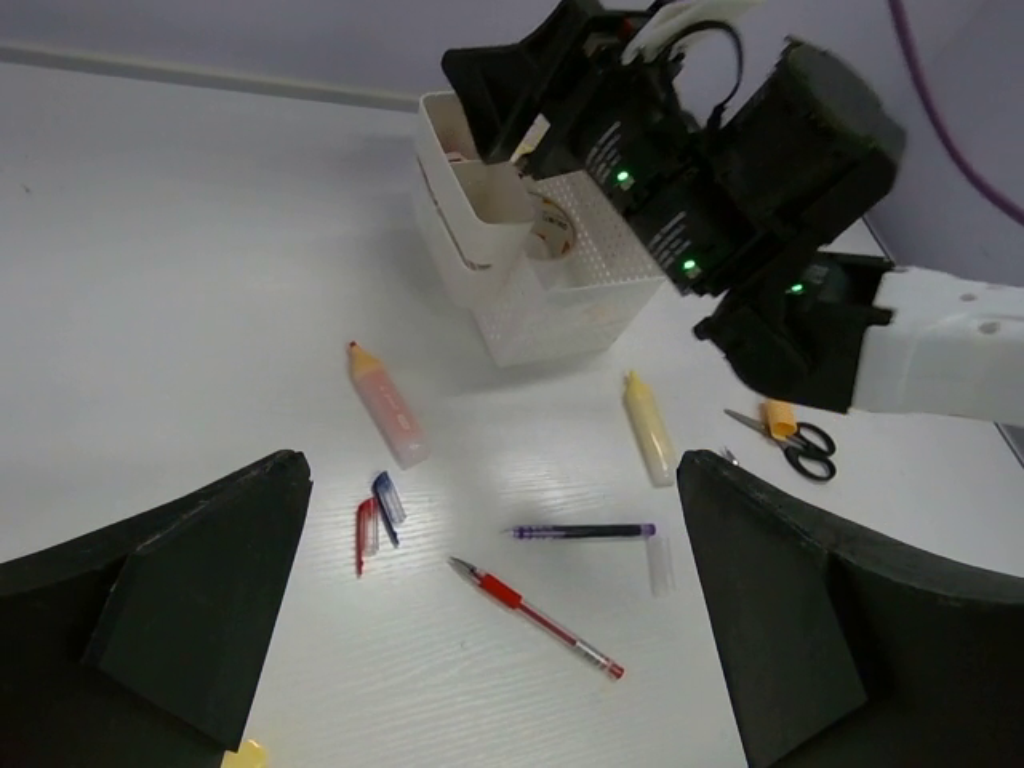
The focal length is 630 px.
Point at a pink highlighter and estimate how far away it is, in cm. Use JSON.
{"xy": [396, 423], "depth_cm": 43.7}
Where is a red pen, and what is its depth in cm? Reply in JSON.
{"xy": [482, 580], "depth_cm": 40.7}
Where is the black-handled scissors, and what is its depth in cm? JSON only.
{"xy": [808, 448], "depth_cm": 57.8}
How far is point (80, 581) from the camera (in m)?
0.075
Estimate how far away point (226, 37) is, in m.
0.563
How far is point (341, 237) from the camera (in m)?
0.518
